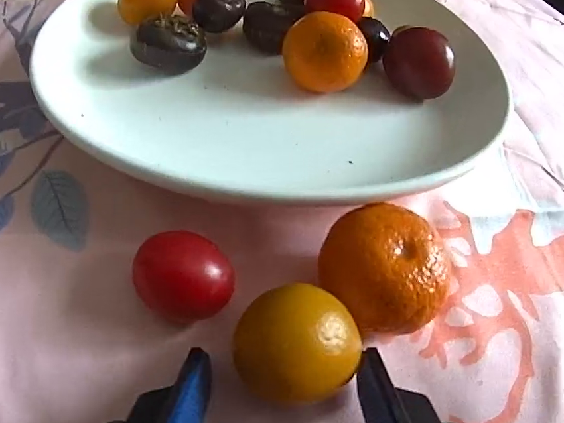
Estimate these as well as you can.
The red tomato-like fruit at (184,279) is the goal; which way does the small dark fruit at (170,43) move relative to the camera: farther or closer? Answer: closer
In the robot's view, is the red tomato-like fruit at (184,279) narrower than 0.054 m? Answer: yes
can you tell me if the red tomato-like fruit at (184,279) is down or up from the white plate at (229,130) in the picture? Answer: down
